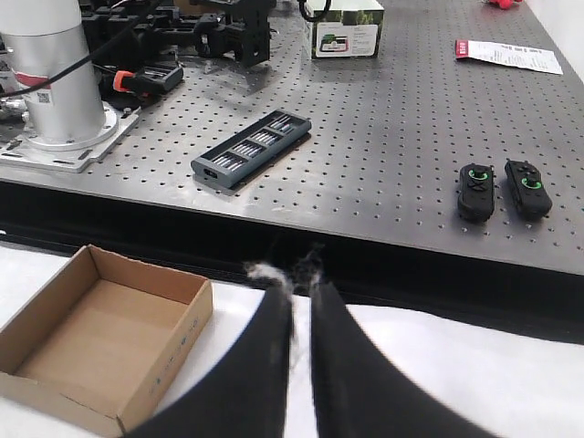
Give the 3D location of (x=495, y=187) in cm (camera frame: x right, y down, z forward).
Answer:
(26.5, -1.7, 59.5)

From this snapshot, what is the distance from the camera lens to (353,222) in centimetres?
52.7

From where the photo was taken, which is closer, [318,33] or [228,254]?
[228,254]

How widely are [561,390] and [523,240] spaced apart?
0.531 ft

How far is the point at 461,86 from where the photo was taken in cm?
85.0

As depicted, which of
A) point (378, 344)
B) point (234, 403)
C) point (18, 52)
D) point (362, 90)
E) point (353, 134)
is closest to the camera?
point (234, 403)

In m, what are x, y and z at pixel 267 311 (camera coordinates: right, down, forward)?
(-0.006, 0.025, 0.099)

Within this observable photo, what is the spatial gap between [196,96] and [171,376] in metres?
0.49

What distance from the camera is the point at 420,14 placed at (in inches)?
47.74

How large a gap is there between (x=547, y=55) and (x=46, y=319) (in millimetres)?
1070

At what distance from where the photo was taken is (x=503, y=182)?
60.3 centimetres

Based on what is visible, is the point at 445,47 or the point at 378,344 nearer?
the point at 378,344

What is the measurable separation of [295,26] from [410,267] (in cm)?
77.1

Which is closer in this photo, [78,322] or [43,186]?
[78,322]

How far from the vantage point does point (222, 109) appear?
0.73 meters

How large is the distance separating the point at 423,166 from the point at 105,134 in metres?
0.45

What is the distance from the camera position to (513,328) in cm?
49.4

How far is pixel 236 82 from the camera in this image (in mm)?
818

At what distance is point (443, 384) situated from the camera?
1.412 ft

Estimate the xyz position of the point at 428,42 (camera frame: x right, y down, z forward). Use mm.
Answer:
(305, -366, 1038)

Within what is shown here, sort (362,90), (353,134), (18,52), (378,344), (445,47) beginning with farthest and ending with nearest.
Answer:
1. (445,47)
2. (362,90)
3. (353,134)
4. (18,52)
5. (378,344)

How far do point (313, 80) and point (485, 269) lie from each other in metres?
0.49

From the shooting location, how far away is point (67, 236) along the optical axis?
0.58 meters
